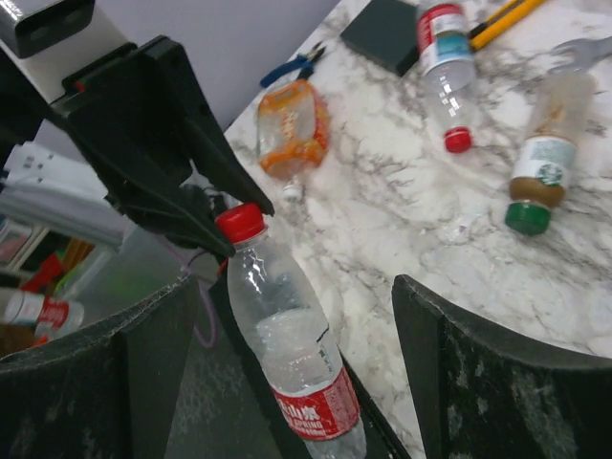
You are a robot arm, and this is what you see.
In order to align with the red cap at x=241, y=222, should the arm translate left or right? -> Left, I think.
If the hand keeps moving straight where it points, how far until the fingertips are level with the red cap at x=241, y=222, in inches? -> 3.2 in or so.
